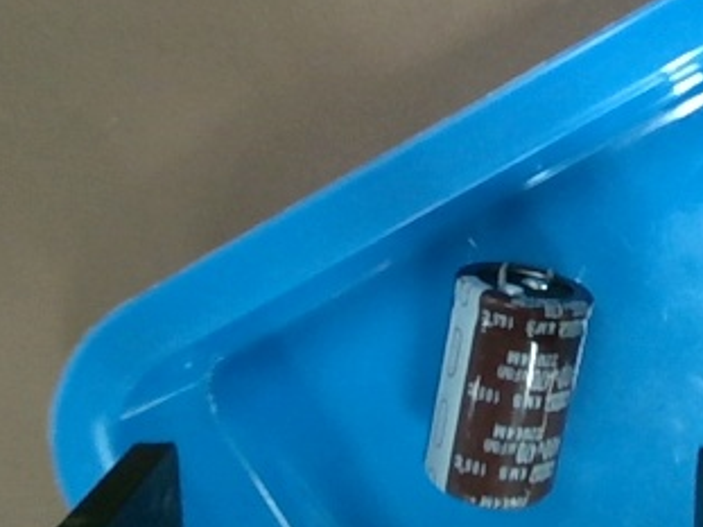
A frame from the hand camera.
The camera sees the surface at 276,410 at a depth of 22 cm.
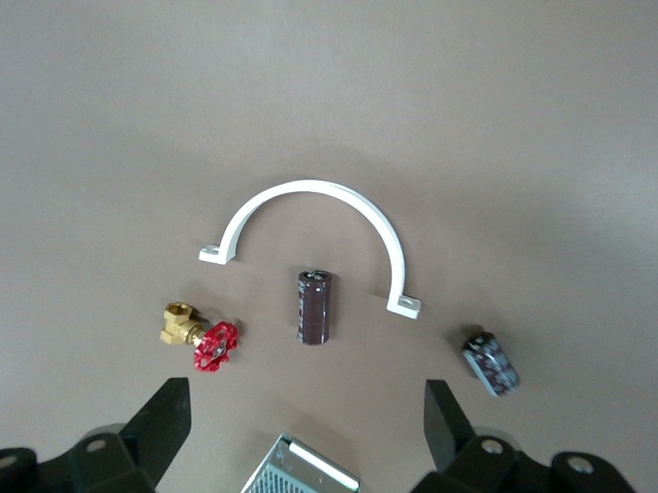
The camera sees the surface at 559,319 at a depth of 34 cm.
